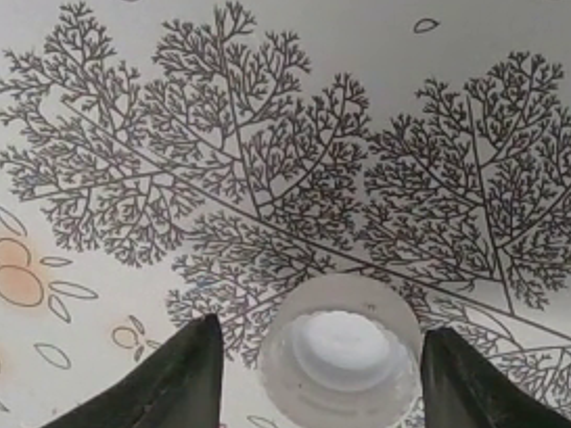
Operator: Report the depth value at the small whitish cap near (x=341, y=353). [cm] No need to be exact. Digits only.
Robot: 15
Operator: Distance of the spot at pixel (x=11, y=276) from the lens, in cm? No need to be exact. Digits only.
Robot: 17
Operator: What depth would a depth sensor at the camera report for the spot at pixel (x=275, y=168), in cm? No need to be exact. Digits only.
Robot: 15
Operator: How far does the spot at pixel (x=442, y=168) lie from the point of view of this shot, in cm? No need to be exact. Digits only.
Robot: 15
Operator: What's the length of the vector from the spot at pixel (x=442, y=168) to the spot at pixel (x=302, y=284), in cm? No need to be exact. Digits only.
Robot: 4
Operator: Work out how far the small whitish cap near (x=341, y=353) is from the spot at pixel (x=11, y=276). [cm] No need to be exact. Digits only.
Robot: 7
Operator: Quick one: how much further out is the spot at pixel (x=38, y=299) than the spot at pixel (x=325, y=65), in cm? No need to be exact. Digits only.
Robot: 3
